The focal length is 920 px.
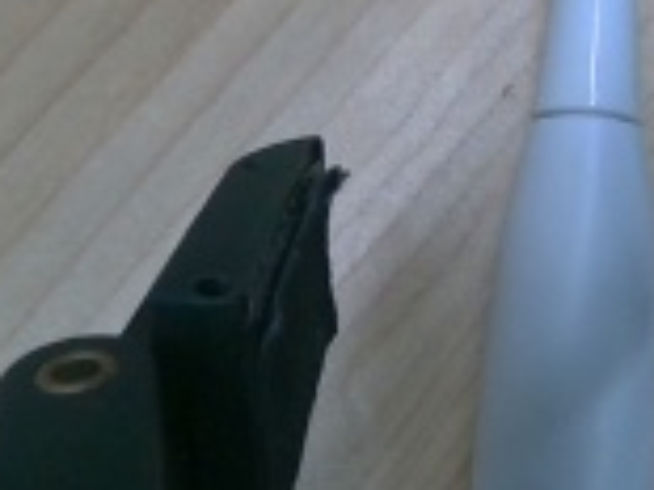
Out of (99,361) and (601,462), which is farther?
(601,462)

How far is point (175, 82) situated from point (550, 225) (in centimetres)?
6.5

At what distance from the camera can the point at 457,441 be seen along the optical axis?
0.459ft

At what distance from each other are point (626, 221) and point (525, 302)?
19 mm

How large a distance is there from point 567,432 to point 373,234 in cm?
4.2

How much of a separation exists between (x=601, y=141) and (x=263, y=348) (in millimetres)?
73

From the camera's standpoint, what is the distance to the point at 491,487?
13.0 cm

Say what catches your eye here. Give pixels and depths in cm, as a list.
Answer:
- toothbrush (571,285): 12.7 cm

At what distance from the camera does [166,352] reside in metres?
0.075

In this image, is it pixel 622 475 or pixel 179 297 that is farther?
pixel 622 475

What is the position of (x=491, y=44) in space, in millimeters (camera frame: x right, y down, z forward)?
(27, -32, 143)

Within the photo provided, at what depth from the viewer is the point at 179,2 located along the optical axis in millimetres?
152

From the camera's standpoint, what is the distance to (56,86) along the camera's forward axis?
15.4cm

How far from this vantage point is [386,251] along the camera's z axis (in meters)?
0.144

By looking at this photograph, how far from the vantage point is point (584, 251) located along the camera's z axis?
127 mm

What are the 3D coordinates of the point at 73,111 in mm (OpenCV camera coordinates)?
(-40, -22, 153)

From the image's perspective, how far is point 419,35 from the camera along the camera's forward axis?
0.145 meters

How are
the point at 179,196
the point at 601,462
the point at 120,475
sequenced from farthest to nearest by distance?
the point at 179,196 → the point at 601,462 → the point at 120,475
